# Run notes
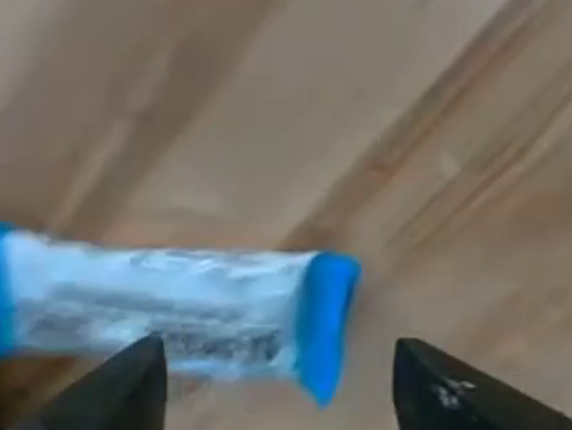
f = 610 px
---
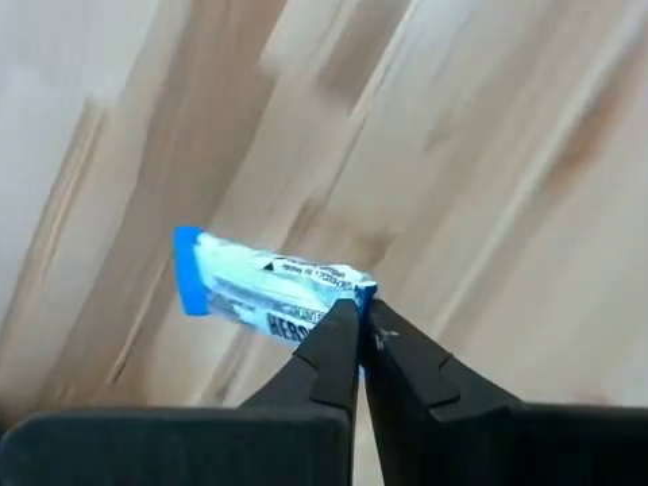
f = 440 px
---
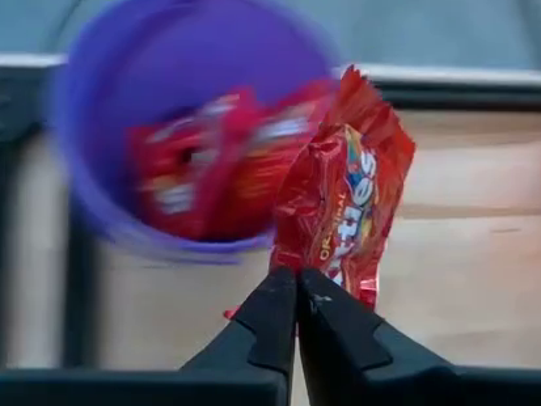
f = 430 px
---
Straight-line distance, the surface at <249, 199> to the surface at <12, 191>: 17.3 centimetres.
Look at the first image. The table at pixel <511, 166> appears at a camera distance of 13.0 centimetres.
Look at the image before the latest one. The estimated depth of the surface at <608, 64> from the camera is 18.0 centimetres.
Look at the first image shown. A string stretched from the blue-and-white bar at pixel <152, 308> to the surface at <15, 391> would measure 6.1 centimetres.
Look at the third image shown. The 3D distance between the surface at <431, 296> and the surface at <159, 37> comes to 26.0 centimetres.
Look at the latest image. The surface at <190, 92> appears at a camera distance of 27.0 centimetres.
